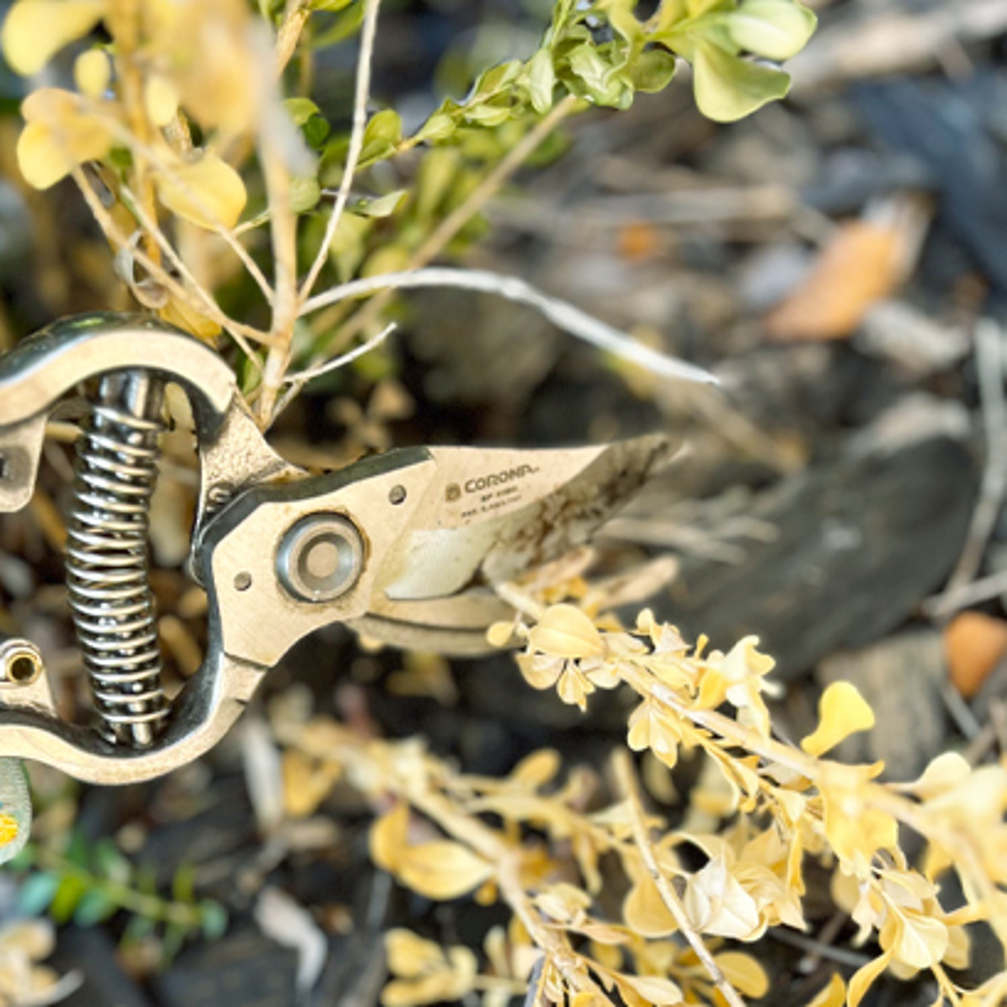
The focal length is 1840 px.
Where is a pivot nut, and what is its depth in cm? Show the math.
Pixel: (321, 557)
Endpoints: (286, 592), (353, 525)
Size in the image = sqrt((353 - 286)**2 + (592 - 525)**2) = 95 px
Real size ~ 1.6 cm
Depth = focal length * real size / size in the image = 1840 * 1.6 / 95 = 31.0 cm
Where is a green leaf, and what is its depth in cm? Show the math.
Pixel: (732, 84)
Endpoints: (695, 75), (784, 94)
Size in the image = sqrt((784 - 695)**2 + (94 - 75)**2) = 91 px
Real size ~ 1.5 cm
Depth = focal length * real size / size in the image = 1840 * 1.5 / 91 = 30.3 cm
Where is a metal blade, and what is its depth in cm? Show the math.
Pixel: (508, 515)
Endpoints: (377, 579), (668, 441)
Size in the image = sqrt((668 - 377)**2 + (579 - 441)**2) = 322 px
Real size ~ 5.9 cm
Depth = focal length * real size / size in the image = 1840 * 5.9 / 322 = 33.7 cm
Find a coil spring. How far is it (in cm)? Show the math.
Pixel: (116, 555)
Endpoints: (116, 377), (121, 742)
Size in the image = sqrt((121 - 116)**2 + (742 - 377)**2) = 365 px
Real size ~ 6.2 cm
Depth = focal length * real size / size in the image = 1840 * 6.2 / 365 = 31.3 cm
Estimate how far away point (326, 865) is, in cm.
45.0
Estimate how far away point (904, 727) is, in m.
0.427
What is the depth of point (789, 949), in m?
0.382
